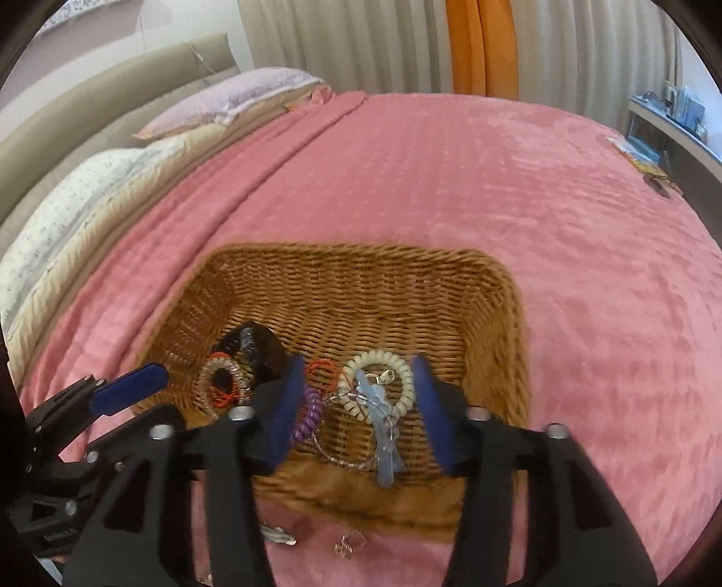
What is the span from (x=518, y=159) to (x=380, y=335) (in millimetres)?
450

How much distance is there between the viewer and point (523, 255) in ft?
0.858

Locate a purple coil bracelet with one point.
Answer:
(309, 413)

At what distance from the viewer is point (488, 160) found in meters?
0.427

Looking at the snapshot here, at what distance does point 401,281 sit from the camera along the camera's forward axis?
22.0cm

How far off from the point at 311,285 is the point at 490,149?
18.45 inches

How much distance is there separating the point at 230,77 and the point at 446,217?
155.0cm

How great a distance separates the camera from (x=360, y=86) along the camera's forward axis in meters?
1.454

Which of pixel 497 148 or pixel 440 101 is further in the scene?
pixel 440 101

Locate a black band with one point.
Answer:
(253, 348)

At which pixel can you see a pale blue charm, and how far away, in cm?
(386, 434), 16.0 cm

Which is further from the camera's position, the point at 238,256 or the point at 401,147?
the point at 401,147

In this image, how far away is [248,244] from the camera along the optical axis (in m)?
0.256

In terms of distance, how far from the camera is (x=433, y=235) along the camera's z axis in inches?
11.80

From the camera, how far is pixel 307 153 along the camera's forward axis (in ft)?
1.847

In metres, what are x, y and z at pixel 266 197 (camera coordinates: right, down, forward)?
(-0.162, -0.166, 0.443)

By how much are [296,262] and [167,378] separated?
147 millimetres

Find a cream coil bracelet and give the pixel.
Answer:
(377,384)

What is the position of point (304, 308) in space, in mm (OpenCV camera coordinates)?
(-53, 13, 259)

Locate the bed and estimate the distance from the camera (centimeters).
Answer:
(586, 203), 31.0 centimeters

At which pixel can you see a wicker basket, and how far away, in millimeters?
[361, 271], 226 millimeters

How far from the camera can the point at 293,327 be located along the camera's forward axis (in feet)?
0.808

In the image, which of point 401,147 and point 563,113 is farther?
point 563,113
